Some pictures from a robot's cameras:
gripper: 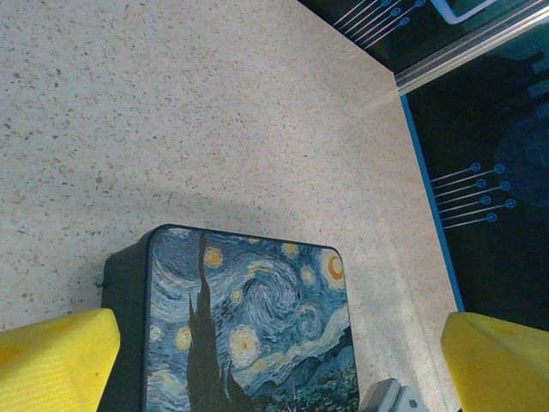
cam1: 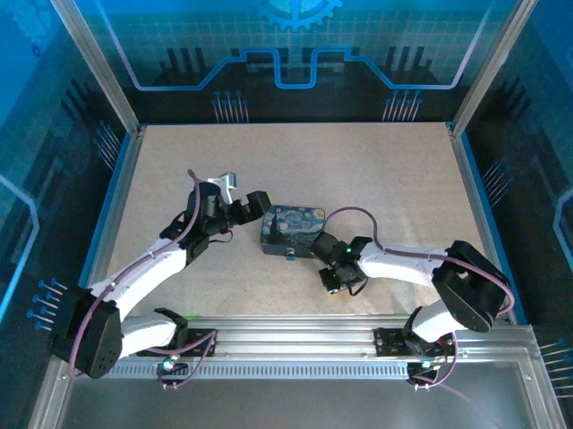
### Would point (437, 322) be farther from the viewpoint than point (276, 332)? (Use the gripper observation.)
yes

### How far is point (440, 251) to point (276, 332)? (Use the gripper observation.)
~559 millimetres

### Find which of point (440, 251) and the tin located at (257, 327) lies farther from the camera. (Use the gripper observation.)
point (440, 251)

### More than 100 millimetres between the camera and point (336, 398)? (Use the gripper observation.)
yes

